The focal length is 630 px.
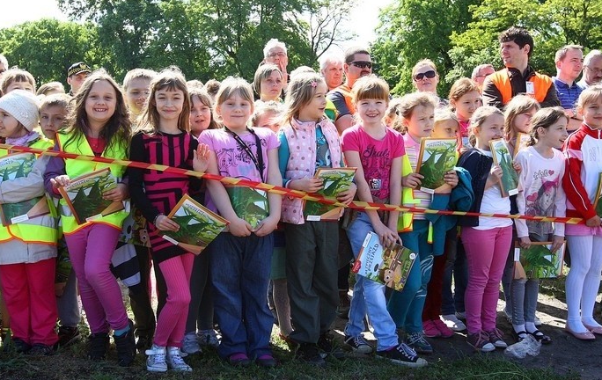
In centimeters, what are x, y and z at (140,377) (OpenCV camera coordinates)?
(-104, 122, 413)

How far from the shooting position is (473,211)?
518cm

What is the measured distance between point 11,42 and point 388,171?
156 ft

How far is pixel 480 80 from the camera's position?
8.83m

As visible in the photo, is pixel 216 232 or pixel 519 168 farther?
pixel 519 168

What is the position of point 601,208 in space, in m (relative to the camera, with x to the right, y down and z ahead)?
(2.68, 0.16, 5.57)

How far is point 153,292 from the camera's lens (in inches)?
233

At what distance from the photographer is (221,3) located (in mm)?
38508

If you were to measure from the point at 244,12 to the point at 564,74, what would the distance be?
33.6 m

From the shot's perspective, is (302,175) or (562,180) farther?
(562,180)

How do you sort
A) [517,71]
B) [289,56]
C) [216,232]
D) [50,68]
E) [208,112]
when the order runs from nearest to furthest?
[216,232]
[208,112]
[517,71]
[289,56]
[50,68]

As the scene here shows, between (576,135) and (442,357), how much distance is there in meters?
2.34

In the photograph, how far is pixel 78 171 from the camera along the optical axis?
4327 millimetres

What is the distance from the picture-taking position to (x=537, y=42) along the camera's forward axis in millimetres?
29445

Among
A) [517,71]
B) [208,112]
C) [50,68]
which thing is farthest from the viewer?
[50,68]

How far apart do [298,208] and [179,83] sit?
122 centimetres

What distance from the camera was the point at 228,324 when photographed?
452 centimetres

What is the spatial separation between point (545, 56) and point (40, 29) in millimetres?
35326

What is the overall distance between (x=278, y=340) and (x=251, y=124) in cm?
177

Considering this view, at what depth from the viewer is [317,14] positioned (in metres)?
43.2

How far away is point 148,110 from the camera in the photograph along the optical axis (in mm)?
4396

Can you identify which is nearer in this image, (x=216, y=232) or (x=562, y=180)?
(x=216, y=232)

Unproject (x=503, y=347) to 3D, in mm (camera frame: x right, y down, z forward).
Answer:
(1663, 1287, 5145)
